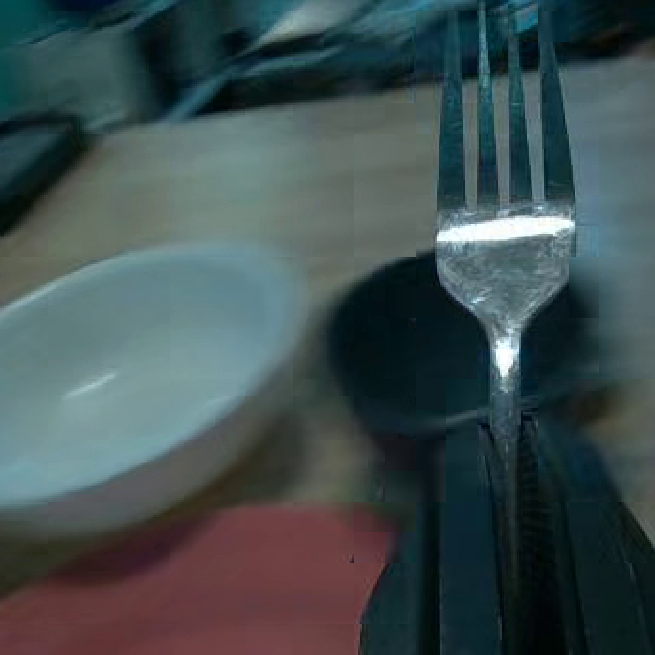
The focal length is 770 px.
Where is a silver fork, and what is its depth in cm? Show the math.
Position in the image: (502, 253)
Edge pixels: (437, 270), (567, 270)
Size in pixels = 567 - 437 = 130 px
Physical size: about 2.1 cm
Depth = focal length * physical size / size in pixels = 770 * 2.1 / 130 = 12.4 cm
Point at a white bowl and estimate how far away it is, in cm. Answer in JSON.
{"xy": [90, 405], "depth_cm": 32.9}
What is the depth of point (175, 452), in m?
0.244
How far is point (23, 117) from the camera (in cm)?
69.3
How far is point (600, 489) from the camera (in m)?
0.084
